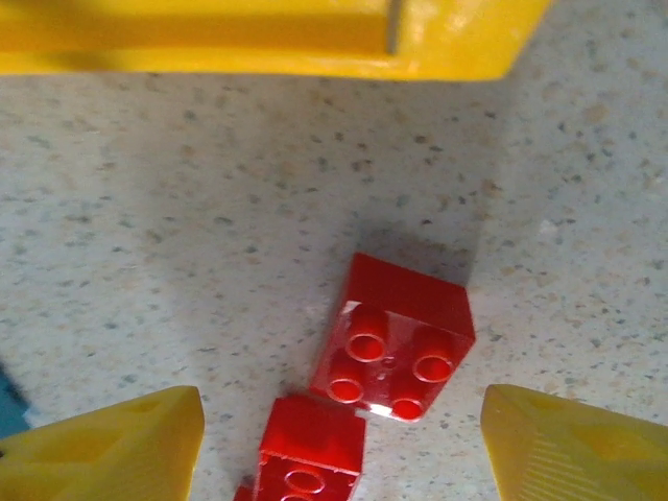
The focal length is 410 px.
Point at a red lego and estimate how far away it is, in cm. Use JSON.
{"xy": [402, 333], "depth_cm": 9.4}
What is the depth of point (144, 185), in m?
0.105
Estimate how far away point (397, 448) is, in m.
0.149
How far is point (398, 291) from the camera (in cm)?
9.8
